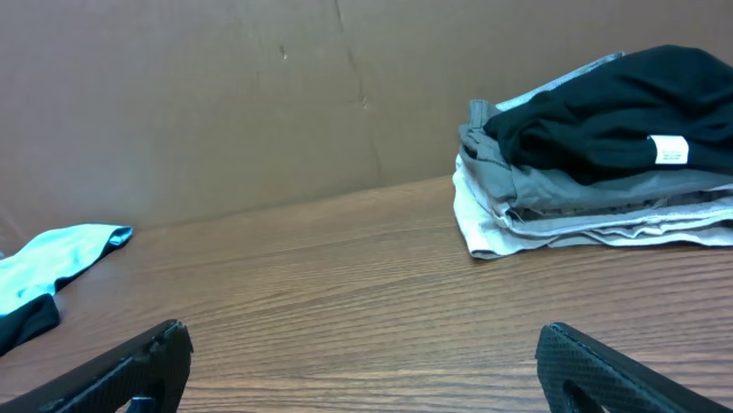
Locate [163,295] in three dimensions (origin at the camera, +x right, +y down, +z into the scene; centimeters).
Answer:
(-27.7, 12.5, 51.1)

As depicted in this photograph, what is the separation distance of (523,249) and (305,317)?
0.806ft

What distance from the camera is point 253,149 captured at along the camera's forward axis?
25.94 inches

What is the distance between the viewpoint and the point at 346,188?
0.679 metres

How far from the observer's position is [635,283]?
32.1cm

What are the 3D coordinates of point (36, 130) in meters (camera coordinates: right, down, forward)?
(-0.610, -0.139, 0.686)

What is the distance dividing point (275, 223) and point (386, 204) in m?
0.195

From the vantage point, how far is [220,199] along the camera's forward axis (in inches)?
28.04

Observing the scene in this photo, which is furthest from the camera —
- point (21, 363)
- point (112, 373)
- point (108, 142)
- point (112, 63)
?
point (108, 142)

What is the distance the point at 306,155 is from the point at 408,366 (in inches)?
17.16

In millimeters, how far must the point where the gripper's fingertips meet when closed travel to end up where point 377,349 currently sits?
255

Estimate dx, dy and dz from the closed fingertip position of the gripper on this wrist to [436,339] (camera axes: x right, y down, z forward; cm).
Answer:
(6.5, 8.2, 22.9)

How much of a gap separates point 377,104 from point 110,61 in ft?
1.470

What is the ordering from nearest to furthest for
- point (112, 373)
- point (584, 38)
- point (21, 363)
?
point (112, 373) < point (21, 363) < point (584, 38)

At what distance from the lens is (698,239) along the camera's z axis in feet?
1.115

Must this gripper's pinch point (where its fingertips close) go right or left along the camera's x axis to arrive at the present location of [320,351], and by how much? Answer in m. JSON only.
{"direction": "left", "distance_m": 0.040}

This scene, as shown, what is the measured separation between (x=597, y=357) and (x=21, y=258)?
0.906m

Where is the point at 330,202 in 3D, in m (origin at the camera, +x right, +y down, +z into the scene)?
(-0.057, -0.004, 0.650)

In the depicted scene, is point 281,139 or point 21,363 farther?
point 281,139

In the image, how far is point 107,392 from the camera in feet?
0.215

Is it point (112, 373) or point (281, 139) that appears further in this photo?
point (281, 139)

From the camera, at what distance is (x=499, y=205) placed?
0.386 metres

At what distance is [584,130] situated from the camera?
370mm

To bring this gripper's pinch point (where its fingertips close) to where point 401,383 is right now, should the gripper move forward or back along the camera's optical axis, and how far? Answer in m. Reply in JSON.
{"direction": "forward", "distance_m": 0.198}

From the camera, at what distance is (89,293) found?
0.573m

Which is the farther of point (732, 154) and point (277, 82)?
point (277, 82)

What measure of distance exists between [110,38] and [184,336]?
2.241 feet
